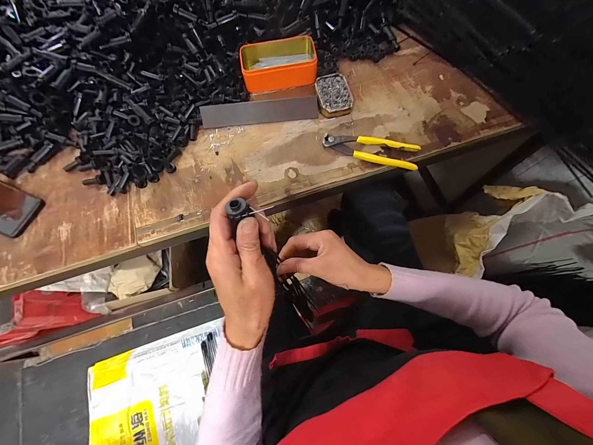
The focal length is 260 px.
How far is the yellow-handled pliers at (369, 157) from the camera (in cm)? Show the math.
Opposite edges: (324, 146), (416, 164)
Real size across the line of sight ≈ 16.6 cm
Size in the image = √((416 - 324)² + (164 - 146)²) = 94 px
Depth = focal length × real size / size in the image = 260 × 16.6 / 94 = 45.9 cm
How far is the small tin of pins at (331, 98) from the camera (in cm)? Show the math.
Opposite edges: (329, 74), (339, 116)
Real size across the line of sight ≈ 8.3 cm
Size in the image = √((339 - 329)² + (116 - 74)²) = 43 px
Depth = focal length × real size / size in the image = 260 × 8.3 / 43 = 50.2 cm
